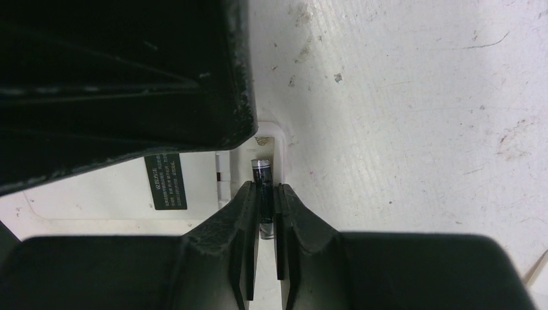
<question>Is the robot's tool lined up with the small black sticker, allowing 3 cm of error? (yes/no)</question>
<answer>no</answer>
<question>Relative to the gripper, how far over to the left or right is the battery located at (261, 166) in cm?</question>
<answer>0.2 left</answer>
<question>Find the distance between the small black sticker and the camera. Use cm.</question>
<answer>13.9</answer>
